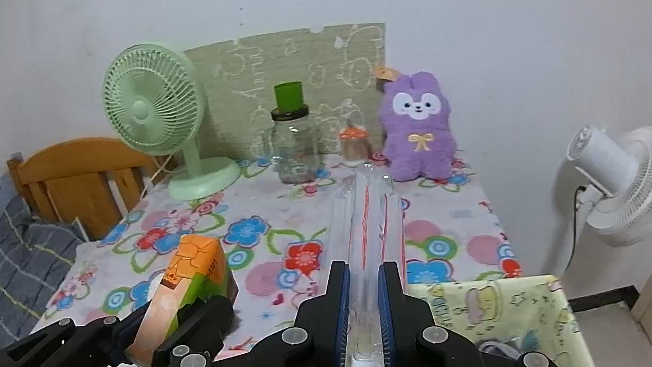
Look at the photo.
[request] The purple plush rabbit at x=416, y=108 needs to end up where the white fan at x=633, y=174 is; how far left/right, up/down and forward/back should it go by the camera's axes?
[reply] 476mm to the right, then 121mm down, then 79mm back
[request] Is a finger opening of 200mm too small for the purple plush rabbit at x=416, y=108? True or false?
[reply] false
